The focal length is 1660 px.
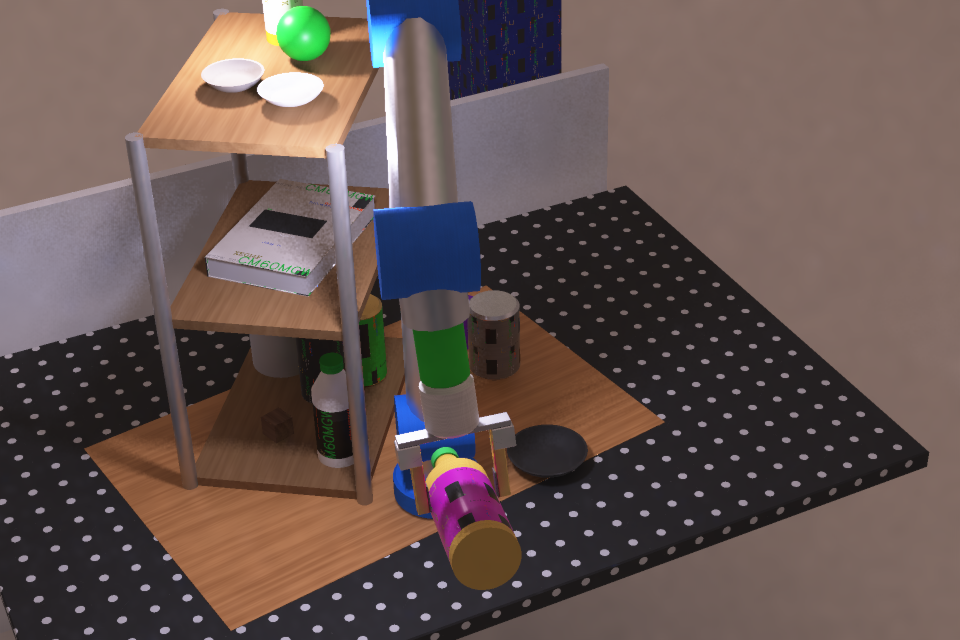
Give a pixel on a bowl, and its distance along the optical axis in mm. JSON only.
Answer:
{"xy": [290, 89], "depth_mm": 1982}

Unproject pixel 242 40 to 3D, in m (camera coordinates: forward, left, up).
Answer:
(2.108, 0.301, 0.354)

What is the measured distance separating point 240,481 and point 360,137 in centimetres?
68.9

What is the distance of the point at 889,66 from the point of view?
4.50 m

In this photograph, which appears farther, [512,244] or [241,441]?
[512,244]

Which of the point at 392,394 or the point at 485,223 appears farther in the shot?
the point at 485,223

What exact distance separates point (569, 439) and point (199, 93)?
26.49 inches

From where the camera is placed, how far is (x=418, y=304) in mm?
1580

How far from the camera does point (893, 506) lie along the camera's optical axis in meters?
3.03

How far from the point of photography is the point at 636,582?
2883mm

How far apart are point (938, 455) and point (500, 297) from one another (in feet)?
3.91

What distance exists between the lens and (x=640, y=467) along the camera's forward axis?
2.20 m

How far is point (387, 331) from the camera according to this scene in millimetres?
2476

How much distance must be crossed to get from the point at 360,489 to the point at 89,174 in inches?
87.57

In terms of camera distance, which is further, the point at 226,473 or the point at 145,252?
the point at 226,473

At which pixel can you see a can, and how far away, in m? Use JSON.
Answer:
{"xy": [494, 335], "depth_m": 2.320}

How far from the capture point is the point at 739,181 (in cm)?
401.3

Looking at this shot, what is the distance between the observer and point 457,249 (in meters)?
1.55

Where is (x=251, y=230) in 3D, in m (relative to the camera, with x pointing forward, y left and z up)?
(2.154, 0.296, 0.116)
